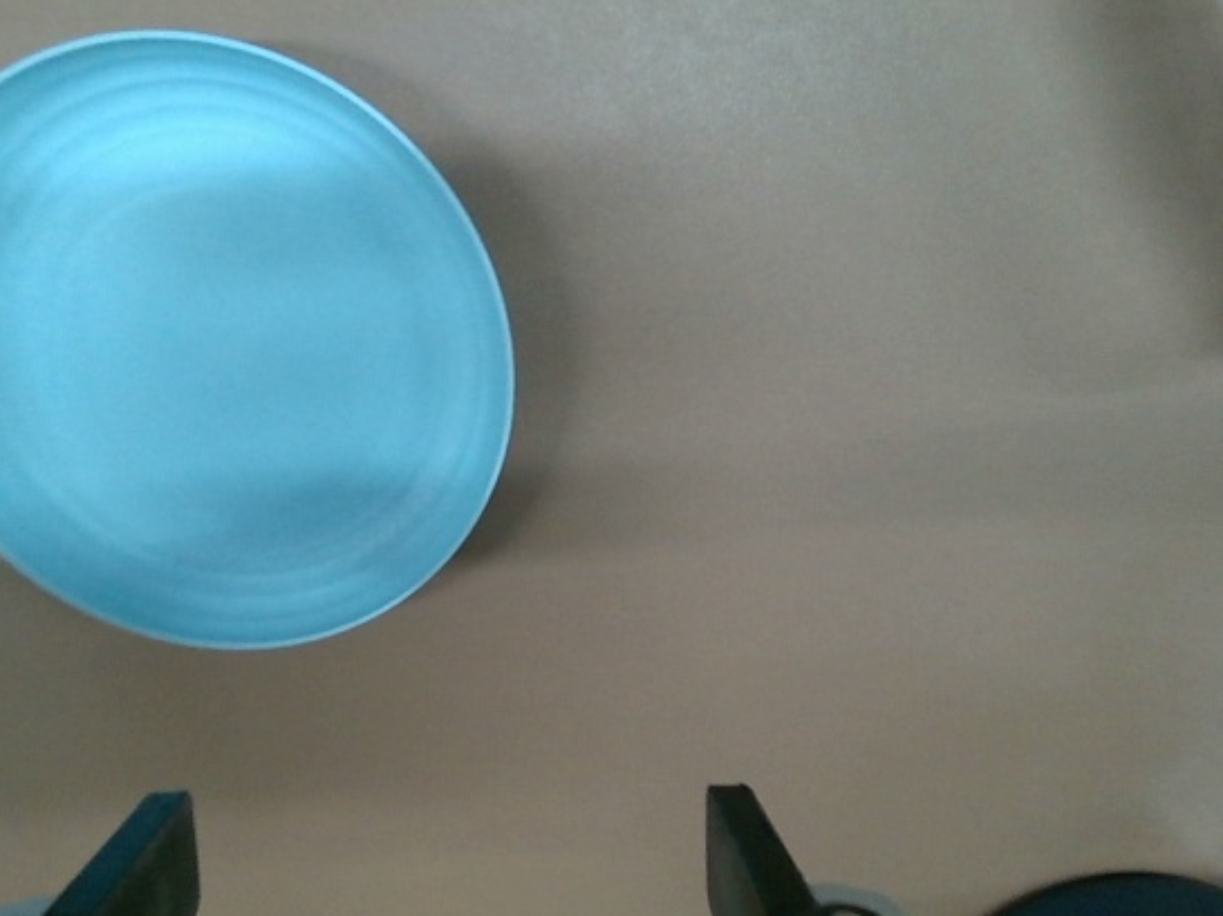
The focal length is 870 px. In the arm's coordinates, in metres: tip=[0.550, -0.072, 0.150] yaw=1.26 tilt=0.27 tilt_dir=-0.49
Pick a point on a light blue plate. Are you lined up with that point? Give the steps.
Light blue plate: at (195, 312)
Where the gripper would land: (496, 490)
Offset right in the picture: about -0.098 m
Offset up in the picture: about 0.064 m
Picture right, in the arm's axes = (cos(yaw), sin(yaw)) = (cos(1.26), sin(1.26)) = (0.306, 0.952)
Picture up, in the arm's axes = (-sin(yaw), cos(yaw)) = (-0.952, 0.306)
Move = offset right * picture right + offset up * picture up = -0.098 * (0.306, 0.952) + 0.064 * (-0.952, 0.306) = (-0.091, -0.074) m
Goal = tip + move = (0.550, -0.072) + (-0.091, -0.074) = (0.459, -0.146) m
Length of the move = sqrt((-0.091)^2 + (-0.074)^2) = 0.117 m
Lined up (within 0.02 m)? 0.117 >= 0.02, so no
